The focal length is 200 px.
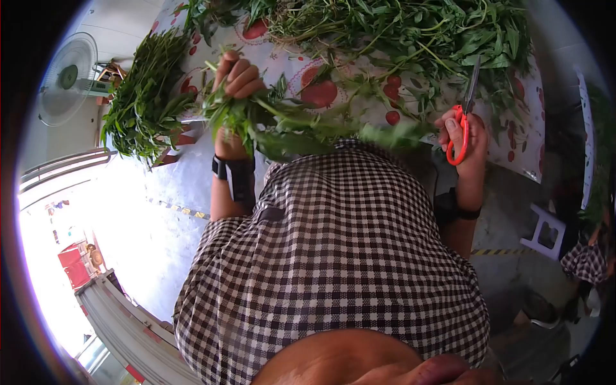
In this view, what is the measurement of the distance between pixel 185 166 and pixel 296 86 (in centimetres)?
142.6

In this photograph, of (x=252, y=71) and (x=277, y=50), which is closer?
(x=252, y=71)

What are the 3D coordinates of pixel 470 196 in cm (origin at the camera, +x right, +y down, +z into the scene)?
(24.0, 0.0, 25.9)

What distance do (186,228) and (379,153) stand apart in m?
1.709

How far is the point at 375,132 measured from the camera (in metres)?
0.254

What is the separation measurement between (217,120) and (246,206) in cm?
15.8

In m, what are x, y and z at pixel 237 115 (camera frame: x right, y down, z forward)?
(-0.115, -0.108, 0.227)

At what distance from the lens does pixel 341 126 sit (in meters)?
0.287

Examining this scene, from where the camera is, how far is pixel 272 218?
0.797ft

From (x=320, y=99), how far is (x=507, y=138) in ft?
1.363

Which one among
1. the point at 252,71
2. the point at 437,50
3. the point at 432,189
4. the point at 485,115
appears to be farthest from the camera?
the point at 432,189

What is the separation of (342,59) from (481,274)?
226.3 centimetres

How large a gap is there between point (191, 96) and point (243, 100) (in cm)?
23.1

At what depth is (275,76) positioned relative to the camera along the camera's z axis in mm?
304

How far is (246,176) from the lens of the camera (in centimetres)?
29.0

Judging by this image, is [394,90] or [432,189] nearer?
[394,90]

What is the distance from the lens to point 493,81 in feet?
0.819

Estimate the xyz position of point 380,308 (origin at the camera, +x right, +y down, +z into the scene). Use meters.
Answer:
(0.046, 0.094, 0.141)

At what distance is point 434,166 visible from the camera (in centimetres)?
52.0

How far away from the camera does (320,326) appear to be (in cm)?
13.0

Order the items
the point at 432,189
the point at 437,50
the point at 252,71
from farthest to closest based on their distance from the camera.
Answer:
the point at 432,189
the point at 437,50
the point at 252,71

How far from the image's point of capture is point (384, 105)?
11.79 inches
